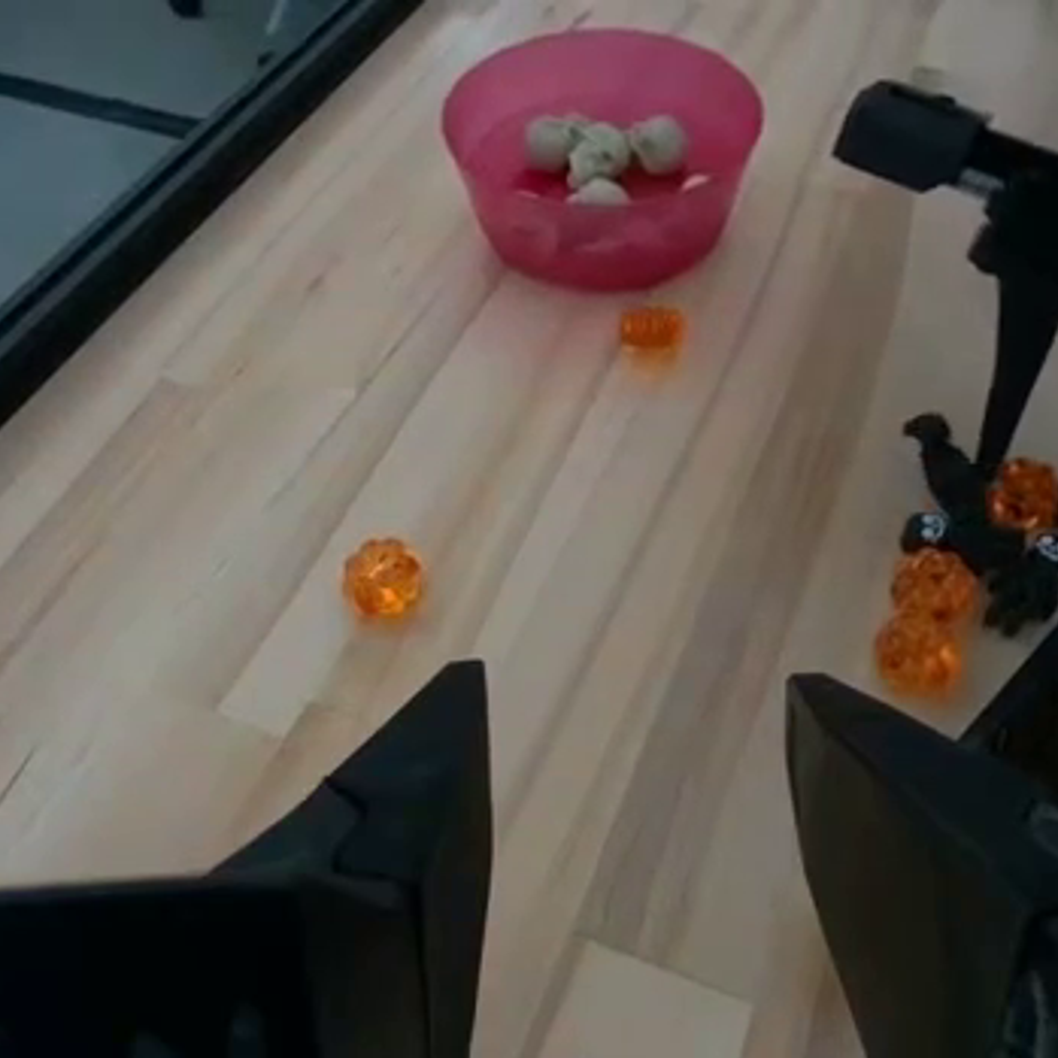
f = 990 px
(1) Do you know how wide the orange pumpkin bead @ [917, 653] is (m)?
Solution: 0.022
(2) Between the orange pumpkin bead @ [917, 653] and the pink bowl, which is nearer the lens?
Solution: orange pumpkin bead
(3) Measure the pink bowl @ [613, 77] to the orange pumpkin bead @ [917, 653], straight line. Measure in m.
Solution: 0.267
